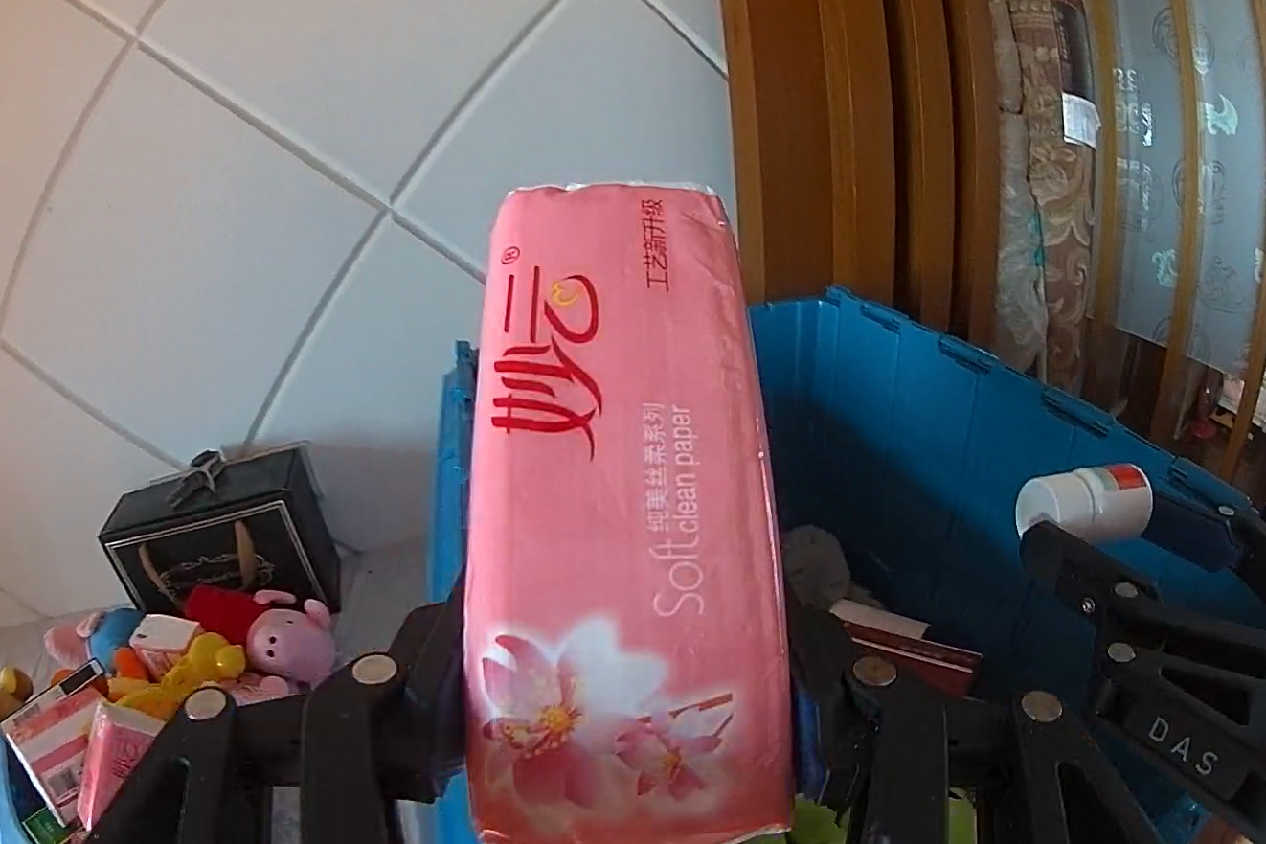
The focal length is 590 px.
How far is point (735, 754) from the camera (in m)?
0.07
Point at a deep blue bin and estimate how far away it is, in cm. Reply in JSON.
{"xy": [905, 444], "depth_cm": 46.6}
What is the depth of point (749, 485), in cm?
9.4
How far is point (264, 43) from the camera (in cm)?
45.6
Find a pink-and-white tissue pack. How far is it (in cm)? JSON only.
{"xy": [628, 669], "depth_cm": 8.0}
